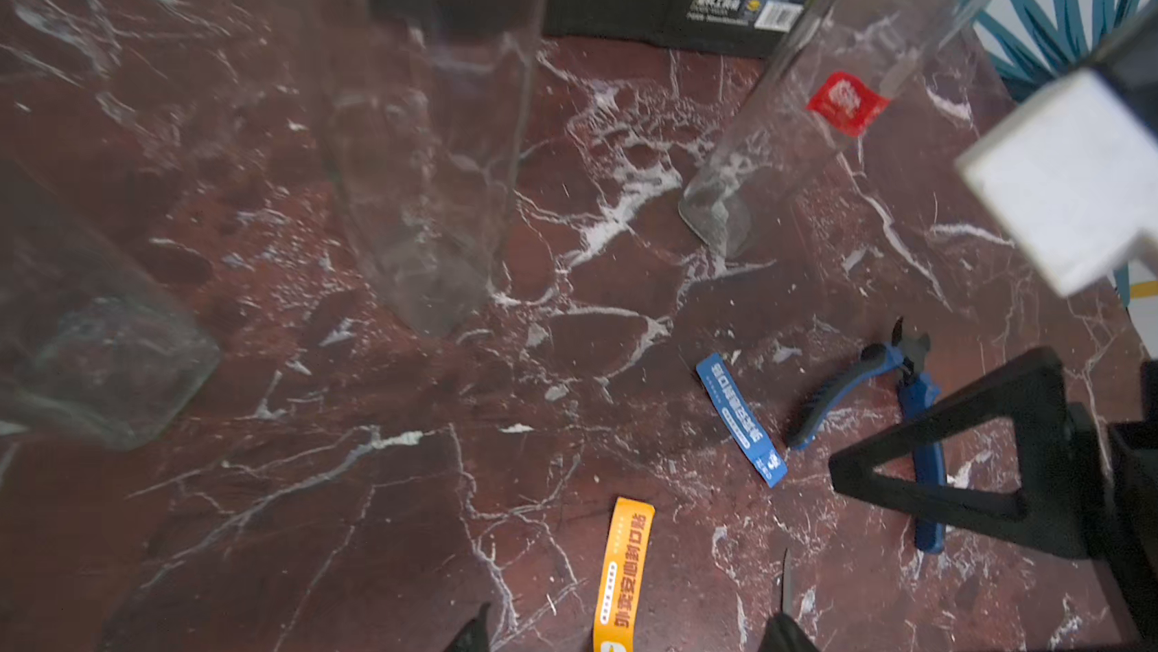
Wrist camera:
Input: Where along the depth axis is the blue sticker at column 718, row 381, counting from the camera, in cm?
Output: The distance between the lens and the blue sticker at column 718, row 381 is 28.2 cm.
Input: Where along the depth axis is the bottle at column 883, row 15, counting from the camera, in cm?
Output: The distance between the lens and the bottle at column 883, row 15 is 18.2 cm.
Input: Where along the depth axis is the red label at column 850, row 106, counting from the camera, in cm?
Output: The distance between the lens and the red label at column 850, row 106 is 20.7 cm.
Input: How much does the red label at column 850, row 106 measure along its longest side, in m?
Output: The real-world length of the red label at column 850, row 106 comes to approximately 0.028 m.
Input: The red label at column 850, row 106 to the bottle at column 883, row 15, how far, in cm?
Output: The Euclidean distance from the red label at column 850, row 106 to the bottle at column 883, row 15 measures 3.2 cm.
